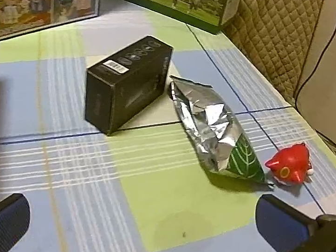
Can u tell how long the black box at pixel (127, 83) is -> It comes to about 14.6cm.
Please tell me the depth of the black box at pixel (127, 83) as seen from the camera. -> About 40.3cm from the camera.
